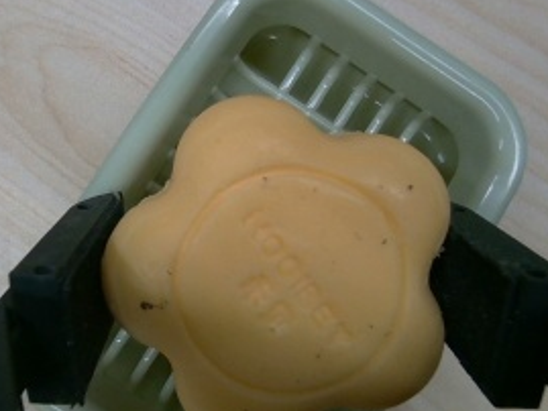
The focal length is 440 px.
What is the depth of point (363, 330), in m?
0.070
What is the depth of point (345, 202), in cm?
7.0
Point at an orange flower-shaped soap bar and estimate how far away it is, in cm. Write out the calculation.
Location: (265, 261)
Edges: (104, 262), (426, 276)
Apparent size = √((426 − 104)² + (276 − 262)²) = 322 px
True size ≈ 5.5 cm
Depth = focal length × true size ÷ apparent size = 440 × 5.5 ÷ 322 = 7.5 cm
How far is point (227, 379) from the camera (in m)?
0.072
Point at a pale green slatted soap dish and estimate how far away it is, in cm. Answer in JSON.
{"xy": [294, 41], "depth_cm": 12.2}
